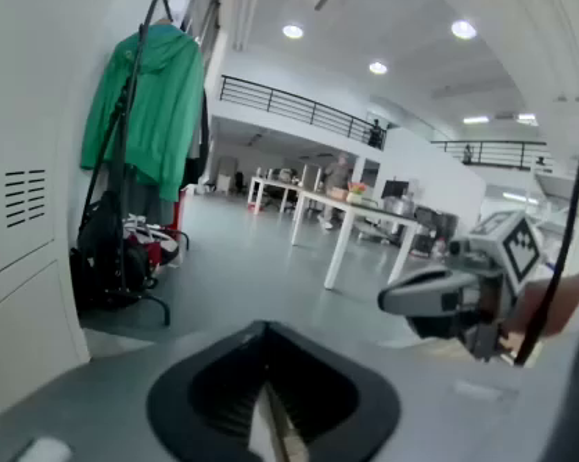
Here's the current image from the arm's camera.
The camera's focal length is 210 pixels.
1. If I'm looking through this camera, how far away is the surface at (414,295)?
Its depth is about 0.201 meters.
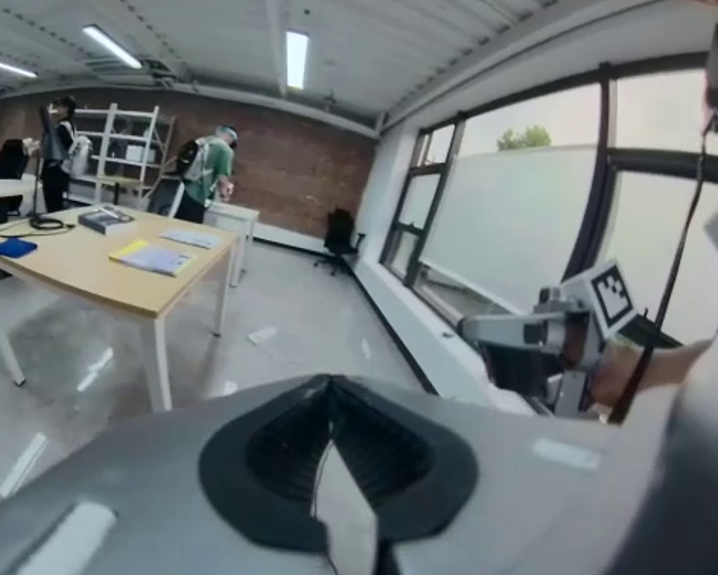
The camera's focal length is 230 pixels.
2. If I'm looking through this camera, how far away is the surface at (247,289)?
Its depth is about 2.143 meters.
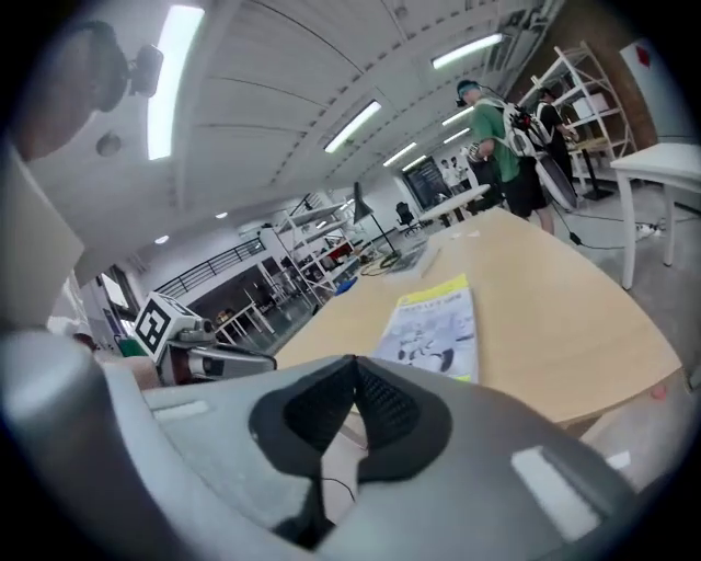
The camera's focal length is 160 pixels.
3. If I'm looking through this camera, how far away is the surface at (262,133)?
Its depth is about 1.628 meters.
